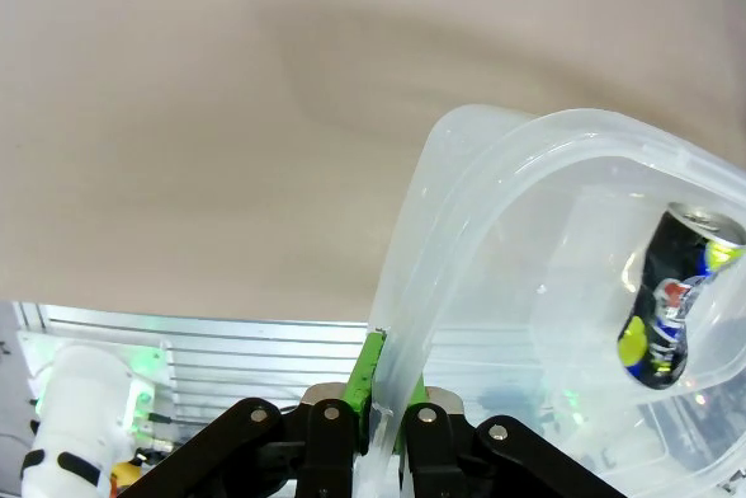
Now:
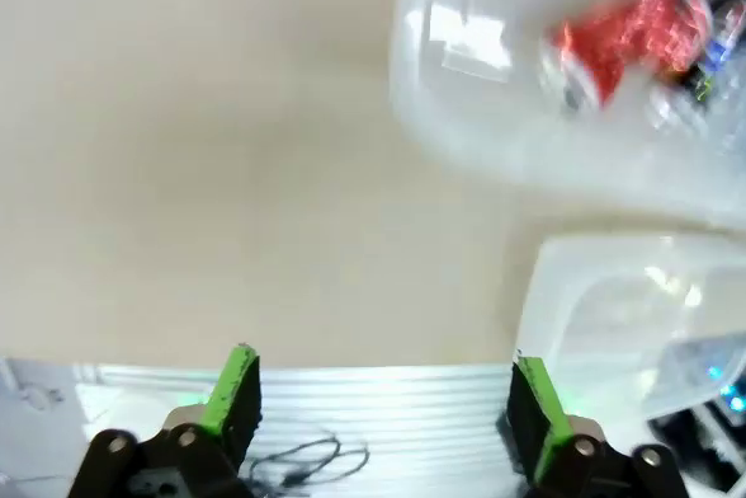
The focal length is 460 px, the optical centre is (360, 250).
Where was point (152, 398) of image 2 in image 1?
[100, 349]
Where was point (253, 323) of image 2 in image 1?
[231, 257]
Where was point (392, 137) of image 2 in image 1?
[432, 36]
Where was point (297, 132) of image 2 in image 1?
[318, 15]
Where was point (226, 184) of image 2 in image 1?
[219, 73]
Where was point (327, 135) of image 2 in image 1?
[355, 22]
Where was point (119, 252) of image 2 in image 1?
[74, 156]
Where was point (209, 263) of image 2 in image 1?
[186, 175]
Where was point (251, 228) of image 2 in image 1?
[244, 131]
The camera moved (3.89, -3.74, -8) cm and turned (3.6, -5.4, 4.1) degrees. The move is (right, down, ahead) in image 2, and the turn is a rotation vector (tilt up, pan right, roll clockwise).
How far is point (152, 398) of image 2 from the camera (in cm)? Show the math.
Match in image 1: (100, 349)
Lens distortion: too large to triangulate
Estimated depth ≈ 65.5 cm
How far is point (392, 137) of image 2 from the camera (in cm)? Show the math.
Match in image 1: (432, 36)
Lens distortion: too large to triangulate
Estimated depth ≈ 36.7 cm
